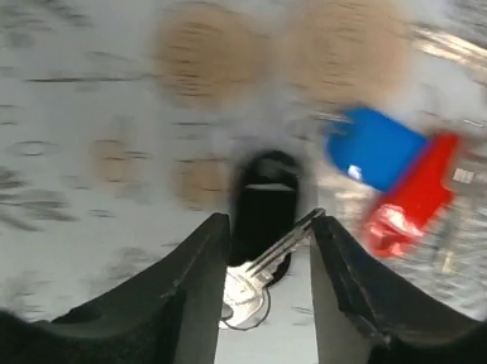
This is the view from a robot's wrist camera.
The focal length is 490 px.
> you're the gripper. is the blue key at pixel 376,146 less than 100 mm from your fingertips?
Yes
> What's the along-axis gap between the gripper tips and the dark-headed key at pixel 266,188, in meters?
0.011 m
